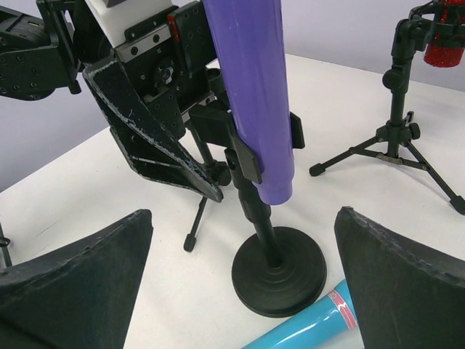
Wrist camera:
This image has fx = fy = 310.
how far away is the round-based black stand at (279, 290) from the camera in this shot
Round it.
34 centimetres.
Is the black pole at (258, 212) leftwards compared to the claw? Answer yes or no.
No.
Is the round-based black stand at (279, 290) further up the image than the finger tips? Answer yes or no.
No.
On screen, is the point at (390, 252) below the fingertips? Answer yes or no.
Yes.
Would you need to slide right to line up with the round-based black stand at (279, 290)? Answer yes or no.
Yes.
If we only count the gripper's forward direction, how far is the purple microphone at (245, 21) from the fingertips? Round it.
5 centimetres.
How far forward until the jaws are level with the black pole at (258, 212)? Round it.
7 centimetres.
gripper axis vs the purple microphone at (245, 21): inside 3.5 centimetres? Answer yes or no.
No.
